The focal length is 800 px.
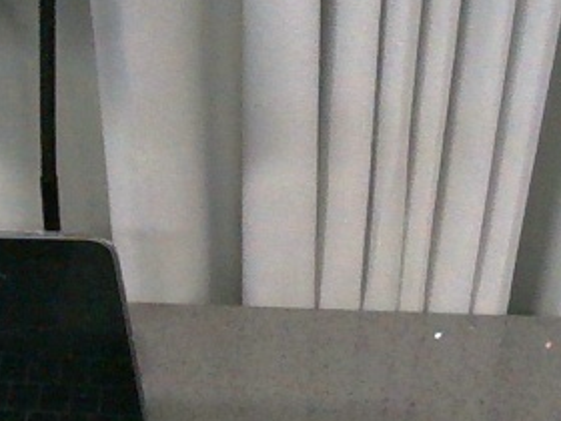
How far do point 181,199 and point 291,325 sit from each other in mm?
128

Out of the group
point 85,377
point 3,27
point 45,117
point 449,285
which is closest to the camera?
point 85,377

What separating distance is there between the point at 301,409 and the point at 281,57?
233mm

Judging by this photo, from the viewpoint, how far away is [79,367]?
34.5cm

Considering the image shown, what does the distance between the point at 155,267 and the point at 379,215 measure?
0.180 metres

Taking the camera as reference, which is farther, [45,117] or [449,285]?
[449,285]

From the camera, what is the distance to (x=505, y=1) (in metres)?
0.505

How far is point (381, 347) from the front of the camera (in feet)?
1.931

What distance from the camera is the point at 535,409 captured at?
0.525 m

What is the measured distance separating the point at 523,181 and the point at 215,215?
0.231m

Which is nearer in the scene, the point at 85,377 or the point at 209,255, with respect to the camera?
the point at 85,377

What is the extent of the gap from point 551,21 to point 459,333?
235mm

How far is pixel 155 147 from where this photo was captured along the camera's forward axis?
1.882 ft

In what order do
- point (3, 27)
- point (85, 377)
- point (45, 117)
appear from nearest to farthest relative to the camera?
point (85, 377) < point (45, 117) < point (3, 27)

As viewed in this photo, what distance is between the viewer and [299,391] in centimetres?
54.1

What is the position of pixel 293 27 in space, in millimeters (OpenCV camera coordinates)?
(8, -116, 520)

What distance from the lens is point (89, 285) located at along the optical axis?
0.311 m

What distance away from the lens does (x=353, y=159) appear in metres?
0.567

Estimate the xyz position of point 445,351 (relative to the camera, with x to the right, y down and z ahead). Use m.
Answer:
(0.122, 0.105, 0.585)

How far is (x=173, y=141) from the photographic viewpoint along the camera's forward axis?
574 mm

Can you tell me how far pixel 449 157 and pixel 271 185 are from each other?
128 millimetres

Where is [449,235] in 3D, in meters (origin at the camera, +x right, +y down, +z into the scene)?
(0.127, 0.019, 0.600)
